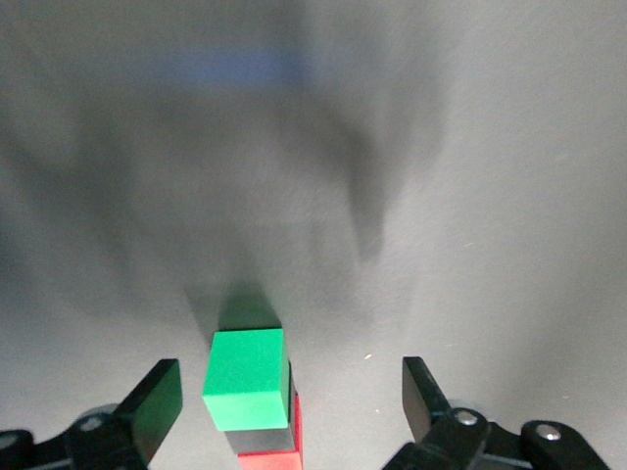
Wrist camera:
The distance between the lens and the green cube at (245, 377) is 0.166 meters.
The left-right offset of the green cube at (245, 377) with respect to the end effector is 0.021 meters to the left.
